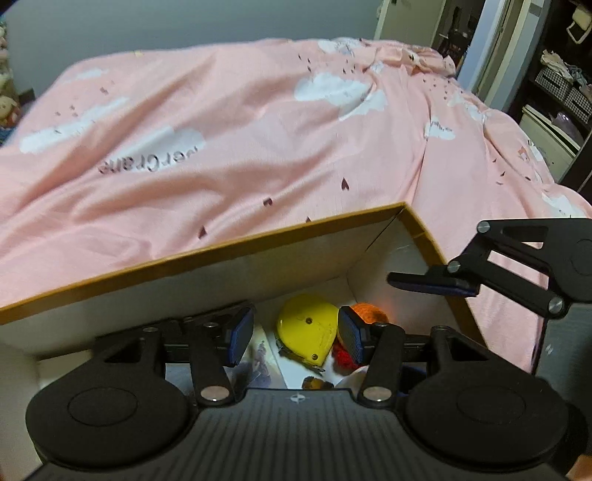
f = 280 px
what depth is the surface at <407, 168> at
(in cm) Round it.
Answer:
Roughly 37cm.
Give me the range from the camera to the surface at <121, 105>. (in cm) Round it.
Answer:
About 31cm from the camera.
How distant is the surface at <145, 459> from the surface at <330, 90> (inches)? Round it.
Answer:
That's roughly 21in.
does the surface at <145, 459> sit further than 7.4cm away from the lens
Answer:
no
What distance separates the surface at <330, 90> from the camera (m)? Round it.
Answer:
It's about 0.45m away.
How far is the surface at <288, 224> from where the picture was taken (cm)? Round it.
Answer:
28cm from the camera.
